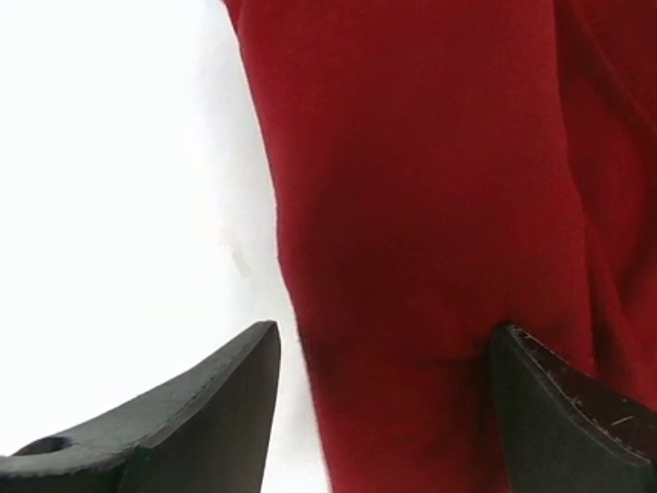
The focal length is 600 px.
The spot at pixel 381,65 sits 138 mm from the camera.
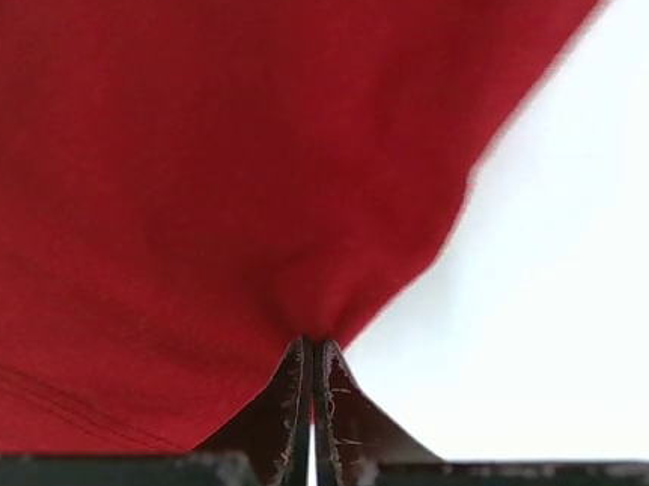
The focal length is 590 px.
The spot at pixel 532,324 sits 158 mm from the camera.
